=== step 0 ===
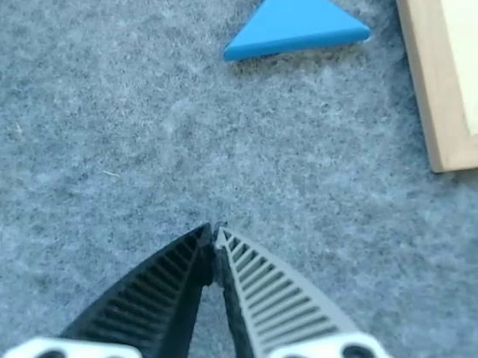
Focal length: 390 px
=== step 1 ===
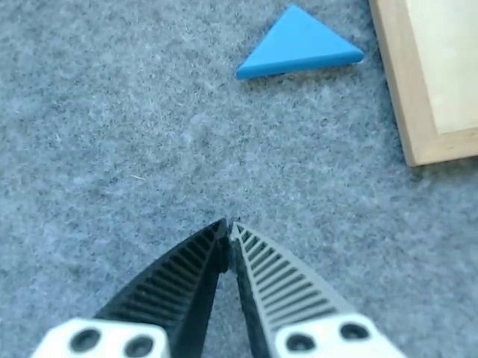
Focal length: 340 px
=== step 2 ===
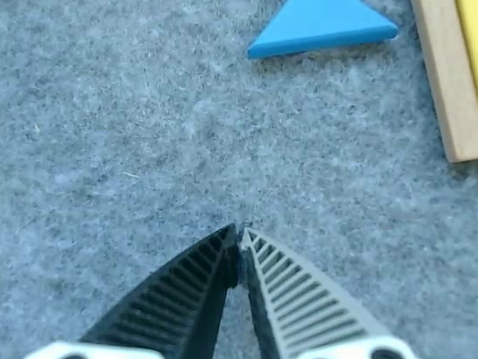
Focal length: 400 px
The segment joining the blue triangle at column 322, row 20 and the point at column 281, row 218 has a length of 6.5cm.
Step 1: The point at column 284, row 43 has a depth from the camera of 12.7cm.
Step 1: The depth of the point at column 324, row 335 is 7.0cm.
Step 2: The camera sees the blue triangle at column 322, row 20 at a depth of 12.5cm.
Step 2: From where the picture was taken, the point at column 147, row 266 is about 13.6cm away.
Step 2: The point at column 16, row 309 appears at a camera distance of 14.2cm.
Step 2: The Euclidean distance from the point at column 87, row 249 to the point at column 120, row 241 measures 1.2cm.
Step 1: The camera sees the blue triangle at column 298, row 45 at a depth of 12.6cm.
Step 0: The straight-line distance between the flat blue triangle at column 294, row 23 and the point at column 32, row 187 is 10.8cm.
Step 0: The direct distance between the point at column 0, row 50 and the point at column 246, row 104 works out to 9.5cm.
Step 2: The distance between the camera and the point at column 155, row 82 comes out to 14.0cm.
